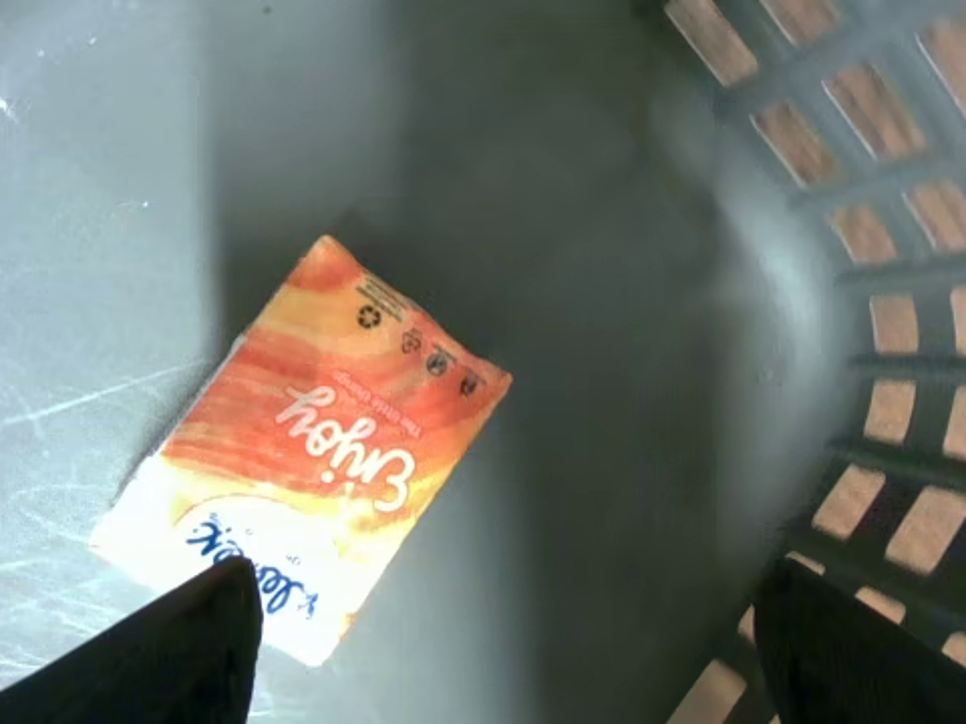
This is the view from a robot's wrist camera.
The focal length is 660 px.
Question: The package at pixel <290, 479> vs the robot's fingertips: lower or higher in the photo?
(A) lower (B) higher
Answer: B

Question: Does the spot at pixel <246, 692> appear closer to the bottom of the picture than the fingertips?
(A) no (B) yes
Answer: B

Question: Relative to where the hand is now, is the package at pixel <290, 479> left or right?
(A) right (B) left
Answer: B

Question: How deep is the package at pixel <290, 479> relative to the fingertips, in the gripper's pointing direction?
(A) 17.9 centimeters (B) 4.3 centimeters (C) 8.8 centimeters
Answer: B

